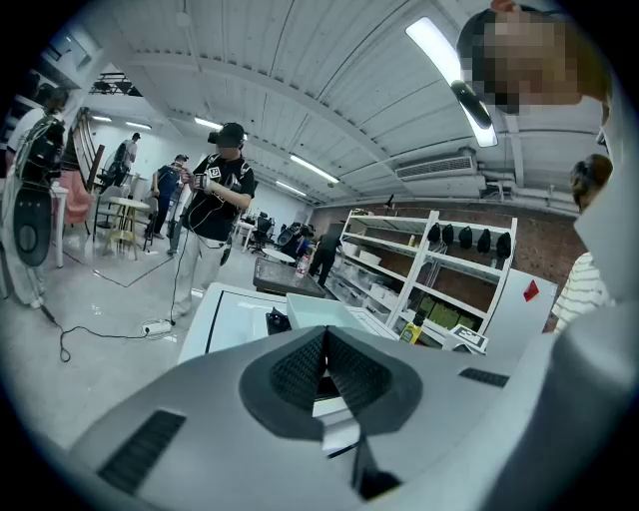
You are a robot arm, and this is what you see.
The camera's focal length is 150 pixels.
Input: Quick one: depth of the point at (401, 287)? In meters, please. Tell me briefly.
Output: 2.34 metres.
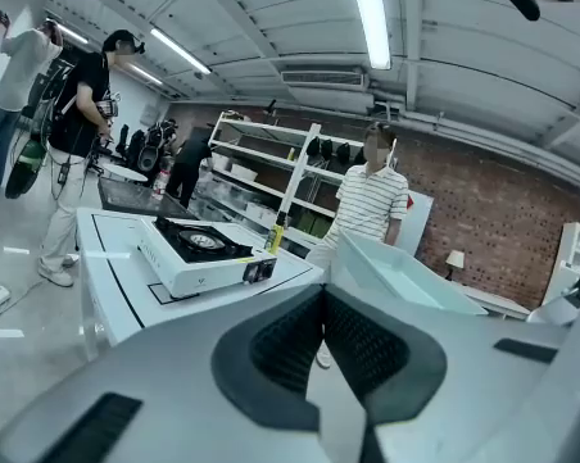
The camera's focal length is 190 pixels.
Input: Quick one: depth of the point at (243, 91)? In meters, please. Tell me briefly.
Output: 3.78 metres.
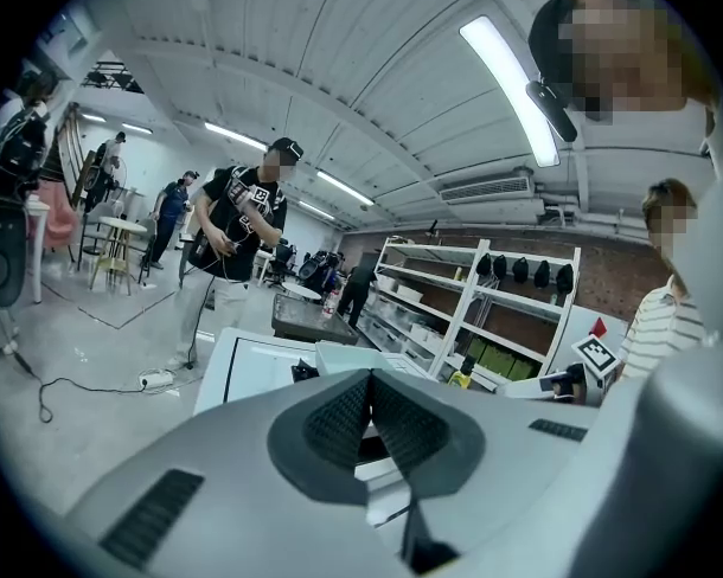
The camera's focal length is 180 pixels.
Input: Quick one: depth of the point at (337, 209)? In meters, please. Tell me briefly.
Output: 5.14 metres.
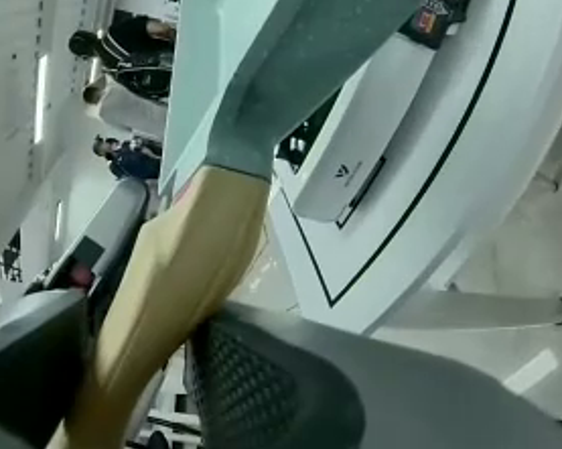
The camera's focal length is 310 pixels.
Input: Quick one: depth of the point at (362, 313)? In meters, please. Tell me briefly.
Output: 0.35 metres.
